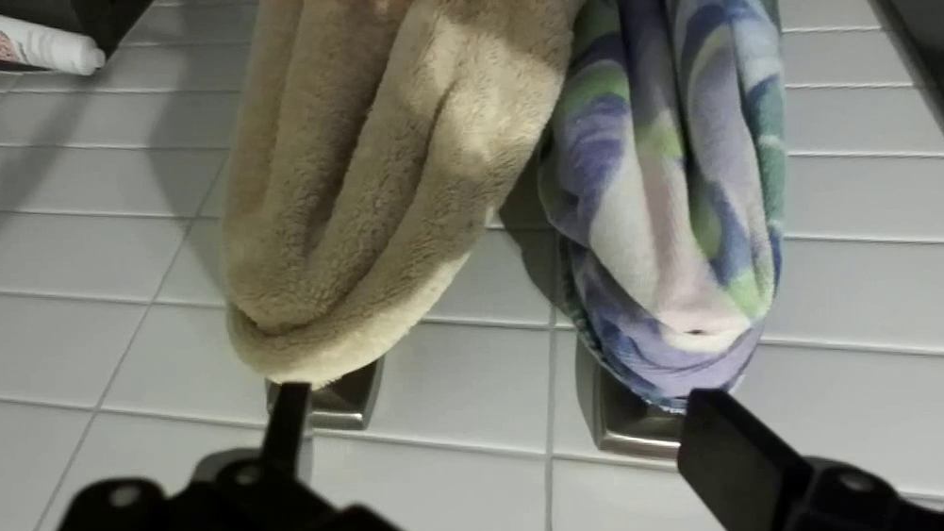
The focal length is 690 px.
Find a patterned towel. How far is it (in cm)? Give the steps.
Location: (673, 171)
Endpoints: (543, 204), (783, 204)
Span in pixels = 783 - 543 = 240 px
True span ~ 10.0 cm
Distance = focal length * true span / span in pixels = 690 * 10.0 / 240 = 28.8 cm
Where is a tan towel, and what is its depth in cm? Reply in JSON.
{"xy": [372, 171], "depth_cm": 27.7}
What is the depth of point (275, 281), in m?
0.27
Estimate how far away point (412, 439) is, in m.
0.33
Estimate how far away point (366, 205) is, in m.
0.27
